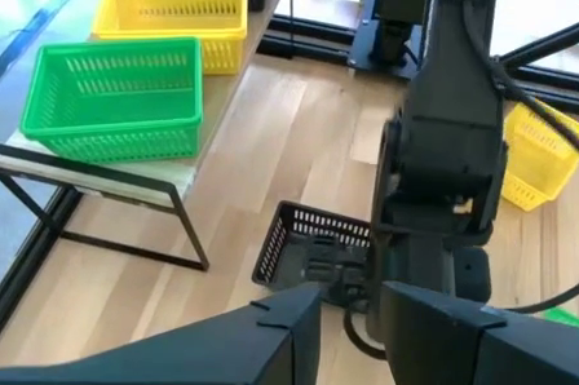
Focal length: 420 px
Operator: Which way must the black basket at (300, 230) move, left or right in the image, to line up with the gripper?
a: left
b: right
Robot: b
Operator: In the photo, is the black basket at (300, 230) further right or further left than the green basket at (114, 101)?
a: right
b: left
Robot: a
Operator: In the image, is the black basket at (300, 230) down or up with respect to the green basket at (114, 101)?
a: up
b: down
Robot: b
